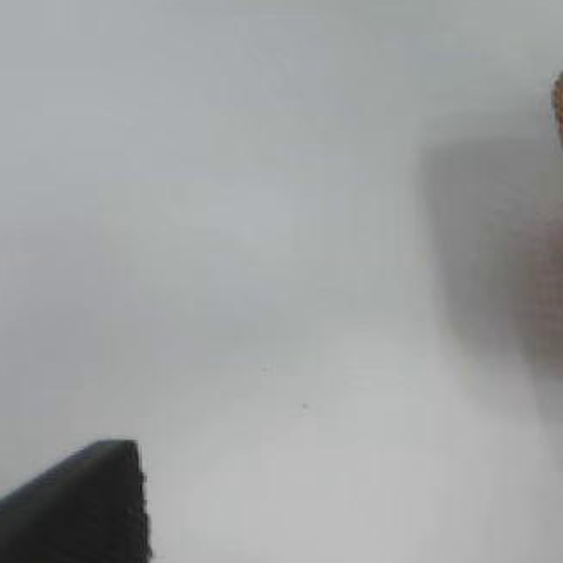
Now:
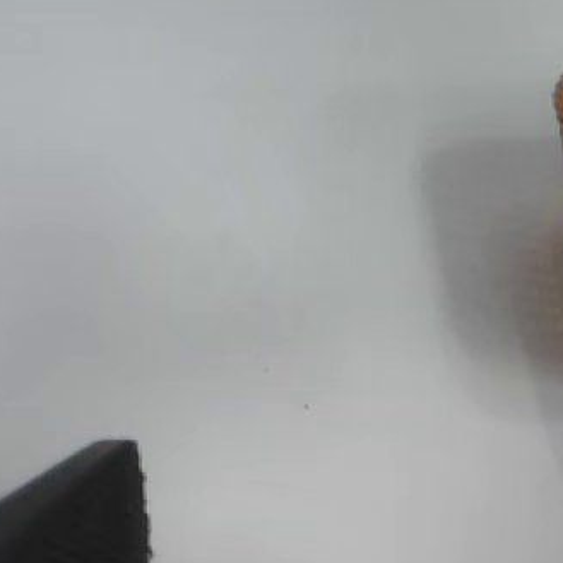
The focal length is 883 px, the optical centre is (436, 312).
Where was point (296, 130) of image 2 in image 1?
[295, 130]
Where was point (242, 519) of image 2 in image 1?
[240, 519]
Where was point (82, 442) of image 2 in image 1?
[82, 442]
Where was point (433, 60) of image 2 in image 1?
[432, 59]
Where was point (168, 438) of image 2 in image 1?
[166, 438]
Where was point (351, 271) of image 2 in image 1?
[350, 270]
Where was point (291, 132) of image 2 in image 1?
[290, 132]
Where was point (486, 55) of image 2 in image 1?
[485, 54]
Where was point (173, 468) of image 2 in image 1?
[172, 468]
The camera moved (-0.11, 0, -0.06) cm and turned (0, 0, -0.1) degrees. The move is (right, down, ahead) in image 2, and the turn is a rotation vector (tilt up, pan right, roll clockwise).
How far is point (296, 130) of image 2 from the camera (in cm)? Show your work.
In image 1: (295, 130)
Lens distortion: small
Without the rotation = (295, 130) rotated by (0, 0, 0.1) degrees = (295, 130)
Parallax in x = 295 - 296 = -1 px, too small to triangulate
Estimated depth ≈ 55.3 cm
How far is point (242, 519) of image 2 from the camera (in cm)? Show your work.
In image 1: (240, 519)
Lens distortion: small
Without the rotation = (240, 519) rotated by (0, 0, 0.1) degrees = (240, 519)
Parallax in x = 240 - 242 = -2 px, too small to triangulate
Estimated depth ≈ 39.2 cm
